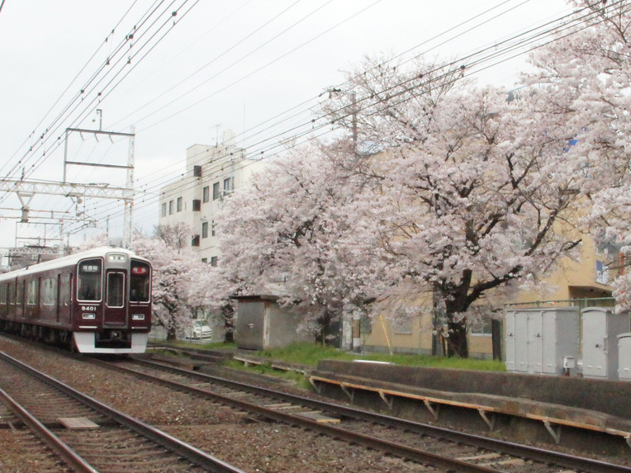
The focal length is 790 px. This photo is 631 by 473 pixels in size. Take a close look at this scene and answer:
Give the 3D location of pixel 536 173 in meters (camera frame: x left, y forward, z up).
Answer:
(-4.37, 15.62, 1.24)

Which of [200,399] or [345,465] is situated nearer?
[345,465]

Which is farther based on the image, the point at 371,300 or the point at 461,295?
the point at 371,300

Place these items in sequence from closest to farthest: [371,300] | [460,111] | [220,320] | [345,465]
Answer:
1. [345,465]
2. [460,111]
3. [371,300]
4. [220,320]

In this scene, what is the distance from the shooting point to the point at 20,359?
2066 cm

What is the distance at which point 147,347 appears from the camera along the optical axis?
1148 inches

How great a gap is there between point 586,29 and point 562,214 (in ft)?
17.9

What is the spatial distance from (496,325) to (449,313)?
3.17 meters

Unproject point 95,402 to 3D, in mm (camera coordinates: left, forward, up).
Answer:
(3306, 11754, -2493)

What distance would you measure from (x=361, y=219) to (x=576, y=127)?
23.8 ft

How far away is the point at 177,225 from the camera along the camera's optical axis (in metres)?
43.4

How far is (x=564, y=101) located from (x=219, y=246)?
16363mm

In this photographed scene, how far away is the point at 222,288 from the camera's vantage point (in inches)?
1126

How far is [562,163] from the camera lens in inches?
528

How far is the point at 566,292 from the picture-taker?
2562cm

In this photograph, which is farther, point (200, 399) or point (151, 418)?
point (200, 399)

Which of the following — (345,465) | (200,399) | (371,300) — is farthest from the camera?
(371,300)

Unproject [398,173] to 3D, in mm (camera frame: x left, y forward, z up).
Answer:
(-1839, 17453, 1391)

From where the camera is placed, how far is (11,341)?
2925cm

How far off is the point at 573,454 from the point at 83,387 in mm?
9247

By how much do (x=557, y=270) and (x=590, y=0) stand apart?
815 centimetres

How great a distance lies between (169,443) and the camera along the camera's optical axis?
864cm

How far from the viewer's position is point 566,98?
538 inches
